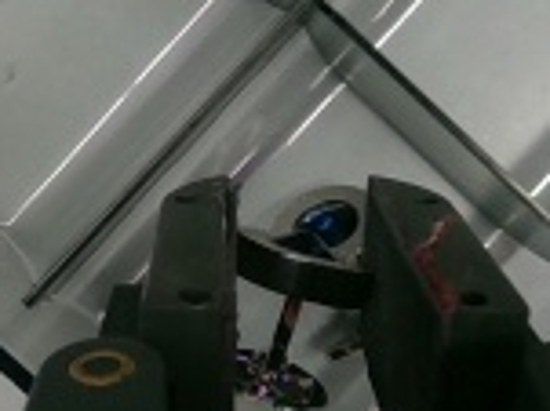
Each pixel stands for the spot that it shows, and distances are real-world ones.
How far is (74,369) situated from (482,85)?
0.310ft

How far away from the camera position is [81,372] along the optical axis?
0.068 m

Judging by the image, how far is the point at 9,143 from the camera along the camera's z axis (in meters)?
0.131

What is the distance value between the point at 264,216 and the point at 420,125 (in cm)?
3.0

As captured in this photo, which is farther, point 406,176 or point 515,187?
point 406,176

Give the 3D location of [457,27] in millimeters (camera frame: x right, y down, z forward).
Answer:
(31, -31, 137)

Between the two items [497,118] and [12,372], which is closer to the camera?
[12,372]

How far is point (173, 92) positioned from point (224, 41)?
0.040 feet

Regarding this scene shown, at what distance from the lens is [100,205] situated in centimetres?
13.3

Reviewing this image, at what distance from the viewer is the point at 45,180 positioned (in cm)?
13.2

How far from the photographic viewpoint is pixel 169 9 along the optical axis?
13.2 cm

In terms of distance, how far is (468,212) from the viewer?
0.141 metres

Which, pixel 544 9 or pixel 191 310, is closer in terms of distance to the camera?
pixel 191 310

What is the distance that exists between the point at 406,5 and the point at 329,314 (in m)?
0.054

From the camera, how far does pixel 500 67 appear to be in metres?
0.139

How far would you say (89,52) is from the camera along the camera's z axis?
132 mm

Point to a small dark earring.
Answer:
[307,267]

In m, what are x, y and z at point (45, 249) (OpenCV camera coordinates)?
(-0.039, 0.007, 0.133)
